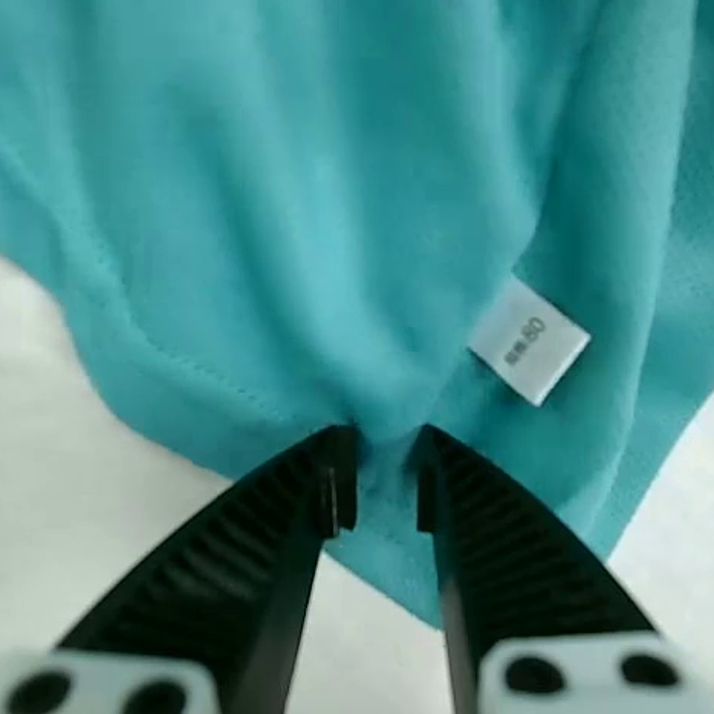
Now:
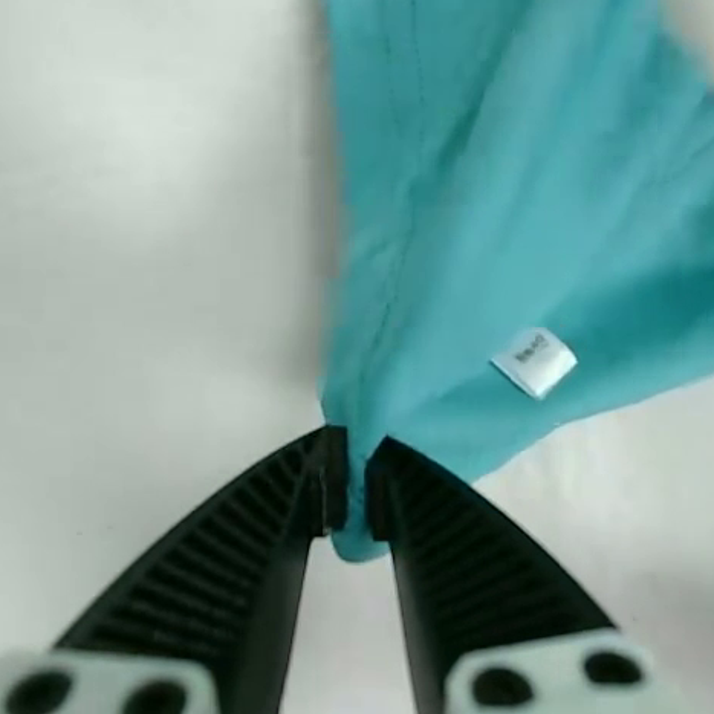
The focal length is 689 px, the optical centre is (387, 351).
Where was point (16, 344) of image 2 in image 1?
out of view
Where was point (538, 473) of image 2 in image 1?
[384, 681]
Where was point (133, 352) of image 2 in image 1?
out of view
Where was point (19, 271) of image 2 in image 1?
out of view
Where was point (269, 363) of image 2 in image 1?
hidden
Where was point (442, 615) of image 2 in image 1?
on the gripper
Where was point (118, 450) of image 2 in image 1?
out of view
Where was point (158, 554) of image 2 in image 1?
on the gripper
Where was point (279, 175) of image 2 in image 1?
out of view
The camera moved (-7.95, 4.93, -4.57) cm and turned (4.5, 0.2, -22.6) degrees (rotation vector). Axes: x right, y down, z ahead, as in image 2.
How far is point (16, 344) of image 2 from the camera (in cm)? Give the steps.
Match in image 1: out of view, so can't triangulate
Depth by eye ≈ 22.1 cm
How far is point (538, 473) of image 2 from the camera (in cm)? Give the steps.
Match in image 1: (384, 681)
Lens distortion: small
Without the rotation = (384, 681) rotated by (-4.5, -0.2, 22.6) degrees = (239, 720)
Shift in x = 239 - 538 = -299 px
Pixels from centre = 239 - 387 = -148 px
Depth = (focal length · move right - pixels from centre · move ahead) / shift = (689 · (-7.95) - (-148) · (-4.57)) / (-299) = (-5477.55 - 676.36) / (-299) = -6153.91 / (-299) = 20.6 cm
